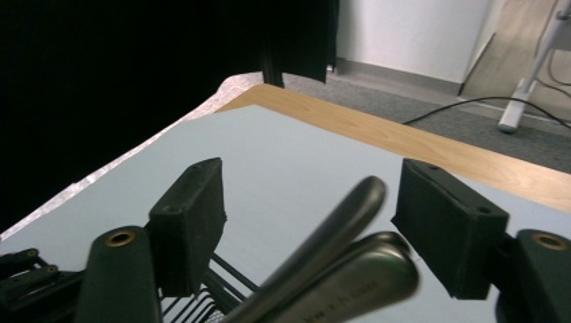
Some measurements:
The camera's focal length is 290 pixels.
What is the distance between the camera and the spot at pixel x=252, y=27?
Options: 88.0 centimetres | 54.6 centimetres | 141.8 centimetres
141.8 centimetres
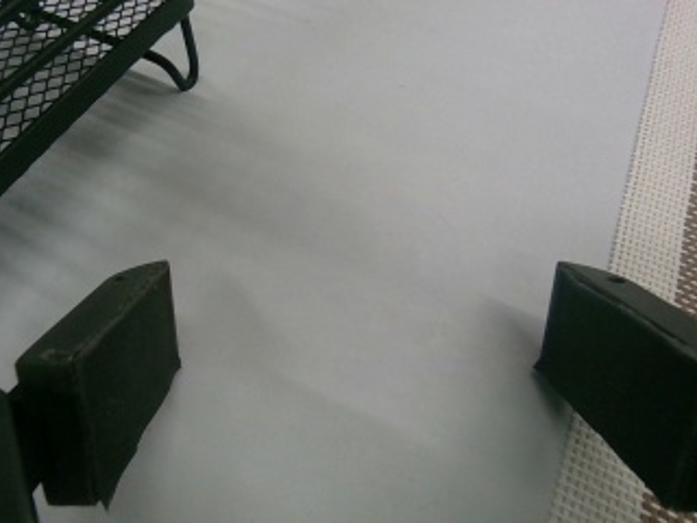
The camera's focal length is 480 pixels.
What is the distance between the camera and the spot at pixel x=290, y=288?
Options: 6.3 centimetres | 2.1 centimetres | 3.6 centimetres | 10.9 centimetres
10.9 centimetres
